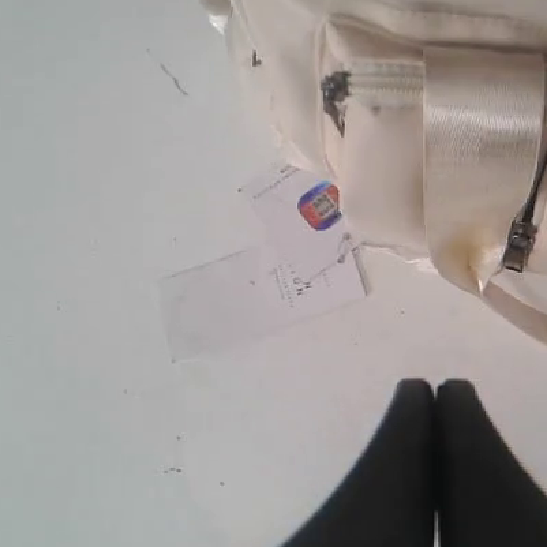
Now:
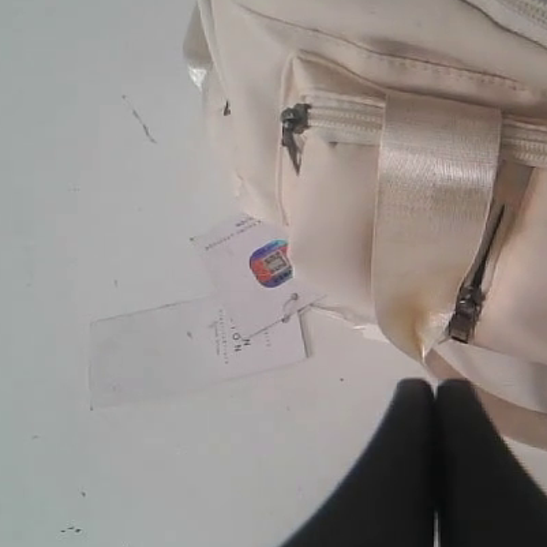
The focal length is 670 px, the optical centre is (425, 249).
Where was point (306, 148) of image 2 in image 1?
[348, 113]
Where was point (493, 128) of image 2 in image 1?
[537, 78]
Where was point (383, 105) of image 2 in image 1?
[423, 64]
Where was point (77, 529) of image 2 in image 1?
[182, 469]
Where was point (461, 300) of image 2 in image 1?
[514, 235]
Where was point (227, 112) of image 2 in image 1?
[256, 63]
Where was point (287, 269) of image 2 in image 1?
[335, 211]
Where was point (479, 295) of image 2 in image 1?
[531, 229]
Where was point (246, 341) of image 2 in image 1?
[307, 284]
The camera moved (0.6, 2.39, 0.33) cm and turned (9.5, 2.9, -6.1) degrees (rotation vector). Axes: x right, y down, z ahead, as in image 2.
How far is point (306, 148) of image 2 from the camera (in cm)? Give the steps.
In image 1: (348, 113)
Lens distortion: small
With the camera's turn undone = (348, 113) rotated by (-9.5, -2.9, 6.1) degrees = (324, 216)
Disparity in y = 216 − 148 = 68 px
Pixels from centre = 216 − 249 = -33 px
Depth = (focal length × move down − pixels from centre × move ahead) / disparity = (670 × 2.39 − (-33) × 0.33) / 68 = (1601.3 − (-10.89)) / 68 = 1612.19 / 68 = 23.7 cm
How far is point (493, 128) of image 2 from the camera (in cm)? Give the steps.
In image 1: (537, 78)
Lens distortion: small
With the camera's turn undone = (537, 78) rotated by (-9.5, -2.9, 6.1) degrees = (511, 204)
Disparity in y = 204 − 128 = 76 px
Pixels from centre = 204 − 249 = -45 px
Depth = (focal length × move down − pixels from centre × move ahead) / disparity = (670 × 2.39 − (-45) × 0.33) / 76 = (1601.3 − (-14.85)) / 76 = 1616.15 / 76 = 21.3 cm
